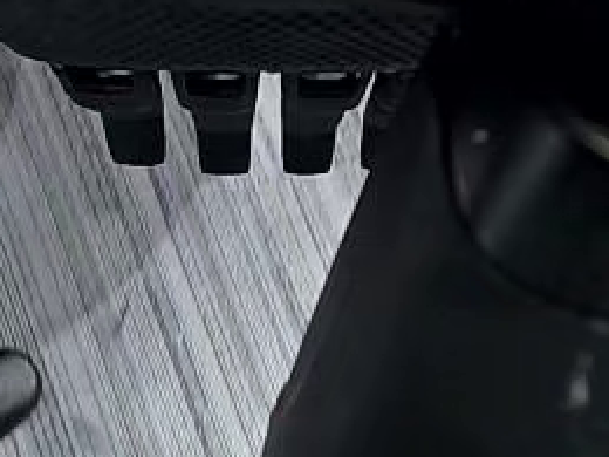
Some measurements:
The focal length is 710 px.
Q: Judge whether the spot at pixel [558, 383] lies more than 2.9cm away from the camera. Answer yes or no.
A: Yes.
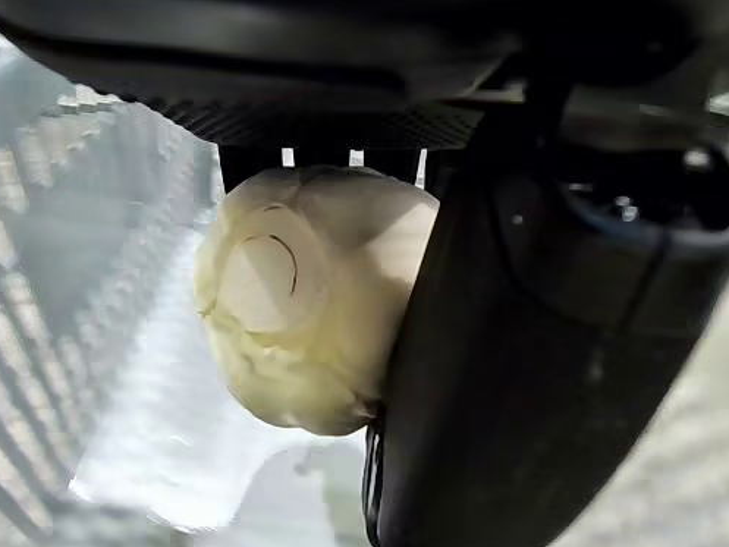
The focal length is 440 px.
Q: Judge whether the spot at pixel [448, 200] lies more than 3cm away from the camera. Answer yes or no.
A: Yes.
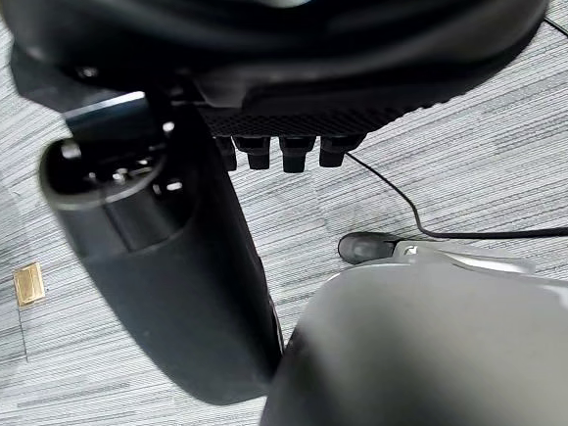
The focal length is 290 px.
Q: Judge whether the spot at pixel [299, 115] lies more than 20cm away from the camera. Answer yes or no.
A: No.
